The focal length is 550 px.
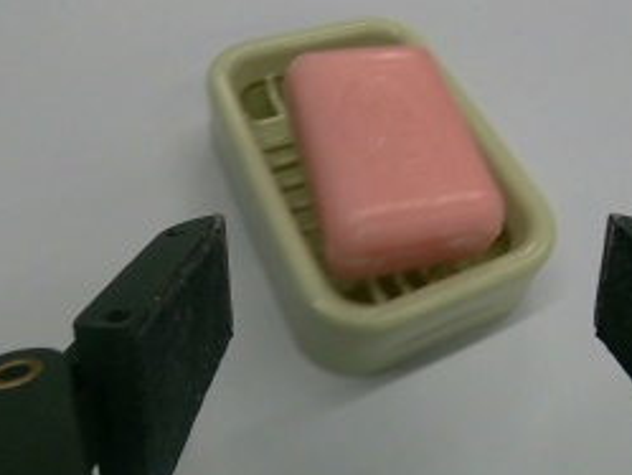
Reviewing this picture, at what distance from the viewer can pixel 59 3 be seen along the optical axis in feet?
0.852

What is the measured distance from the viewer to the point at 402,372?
174 mm

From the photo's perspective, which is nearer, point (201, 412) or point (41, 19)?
point (201, 412)

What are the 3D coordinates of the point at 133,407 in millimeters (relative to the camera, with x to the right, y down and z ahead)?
(-23, 21, 72)

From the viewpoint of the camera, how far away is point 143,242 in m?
0.195

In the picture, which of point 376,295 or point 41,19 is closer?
point 376,295

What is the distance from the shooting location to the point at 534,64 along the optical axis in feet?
0.835

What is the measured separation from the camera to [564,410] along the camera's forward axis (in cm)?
16.9

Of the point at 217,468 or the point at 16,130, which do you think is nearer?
the point at 217,468

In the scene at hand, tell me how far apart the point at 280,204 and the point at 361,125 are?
35 mm

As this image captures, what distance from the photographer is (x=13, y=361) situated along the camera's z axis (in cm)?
7.2

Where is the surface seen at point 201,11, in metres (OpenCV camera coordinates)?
(-0.054, -0.107, 0.262)

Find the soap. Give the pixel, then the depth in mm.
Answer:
[394,161], 161 mm

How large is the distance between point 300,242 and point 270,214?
1.4 centimetres

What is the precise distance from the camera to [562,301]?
0.619ft

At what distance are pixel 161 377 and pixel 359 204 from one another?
9.1 centimetres

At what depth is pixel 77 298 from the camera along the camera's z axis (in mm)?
183

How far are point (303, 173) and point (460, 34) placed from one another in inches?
5.19
